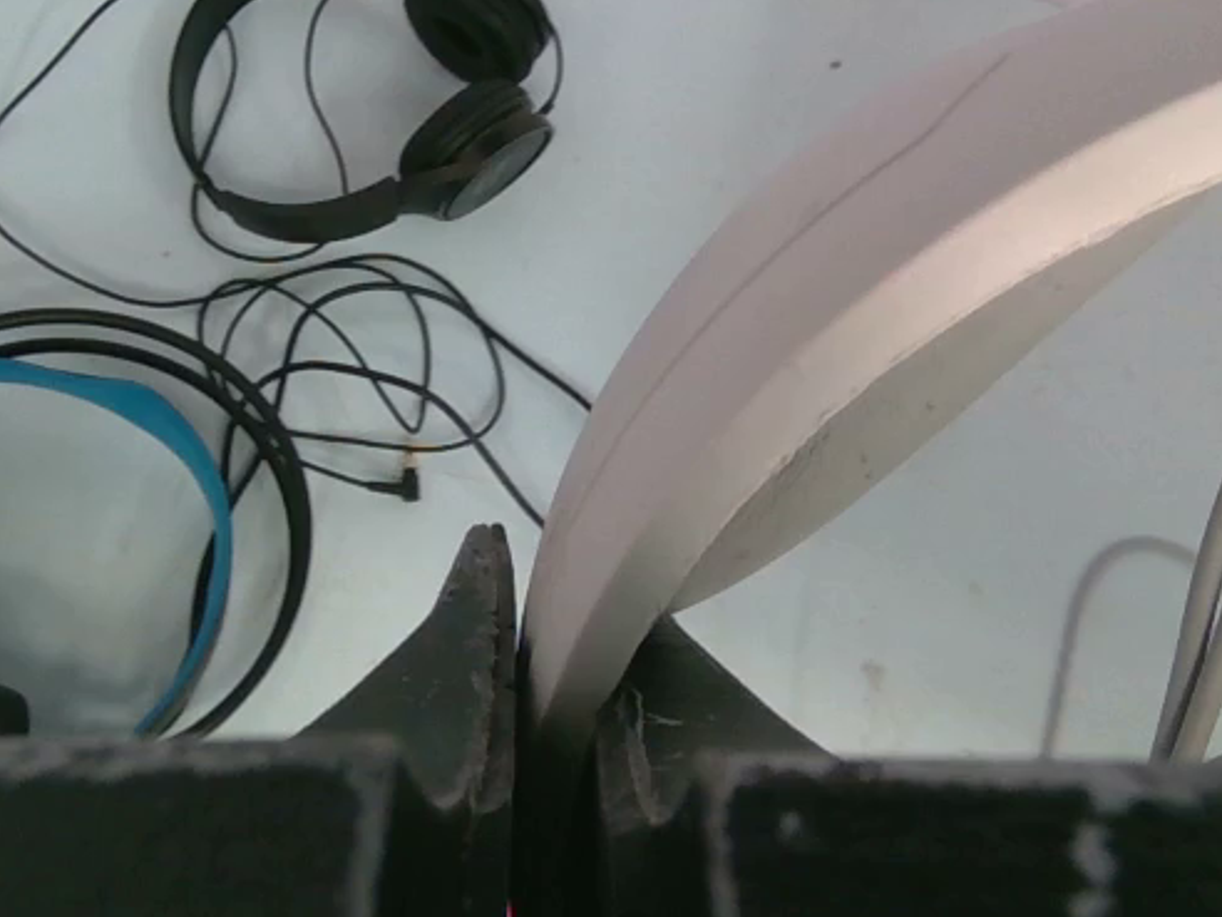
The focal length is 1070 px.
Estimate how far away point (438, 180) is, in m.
0.45
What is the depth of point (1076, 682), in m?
0.51
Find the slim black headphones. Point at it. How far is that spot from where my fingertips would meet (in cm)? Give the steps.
Where the fingertips would meet: at (561, 559), depth: about 14.9 cm
Slim black headphones: at (473, 6), depth: about 47.9 cm
Ahead = object depth - fingertip depth = 47.9 - 14.9 = 33.0 cm
Right of the fingertips: about -4.5 cm
Down from the fingertips: about -20.9 cm
Total distance = sqrt(ahead^2 + right^2 + down^2) = sqrt(33.0^2 + (-4.5)^2 + (-20.9)^2) = 39.3 cm
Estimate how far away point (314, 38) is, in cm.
52.1
